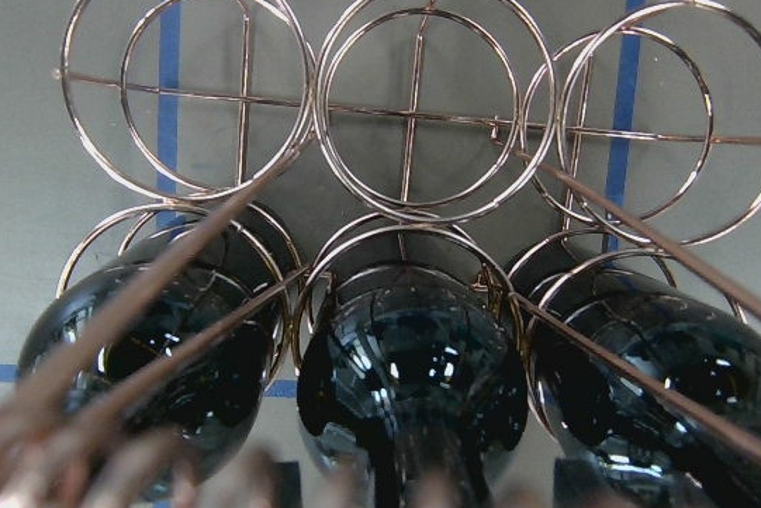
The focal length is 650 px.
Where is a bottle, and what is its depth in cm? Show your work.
Pixel: (412, 386)
Edge pixels: (334, 459), (514, 347)
Span in the image = sqrt((514 - 334)^2 + (459 - 347)^2) = 212 px
Physical span ≈ 6.1 cm
Depth = focal length * physical span / span in the image = 650 * 6.1 / 212 = 18.7 cm
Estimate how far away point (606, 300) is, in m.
0.225
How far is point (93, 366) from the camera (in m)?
0.175
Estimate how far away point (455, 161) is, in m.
0.343
